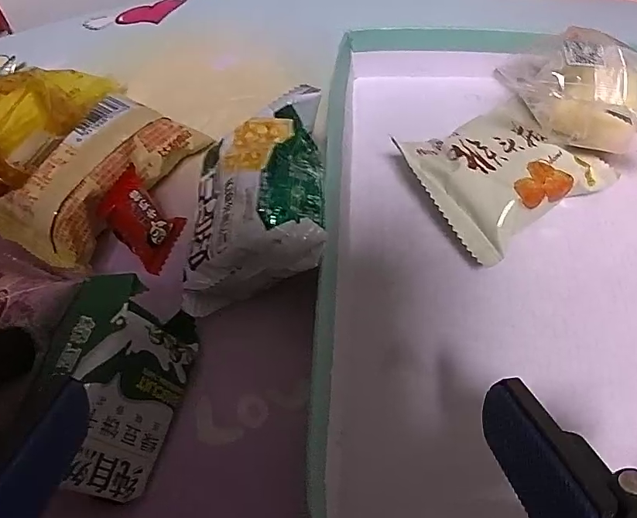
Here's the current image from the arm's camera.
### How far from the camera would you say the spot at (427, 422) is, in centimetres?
15.0

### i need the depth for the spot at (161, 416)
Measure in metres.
0.149

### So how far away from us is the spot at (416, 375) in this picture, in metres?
0.158

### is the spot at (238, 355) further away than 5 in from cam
Yes

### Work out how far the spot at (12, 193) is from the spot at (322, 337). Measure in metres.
0.146

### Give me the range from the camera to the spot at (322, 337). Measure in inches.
5.6

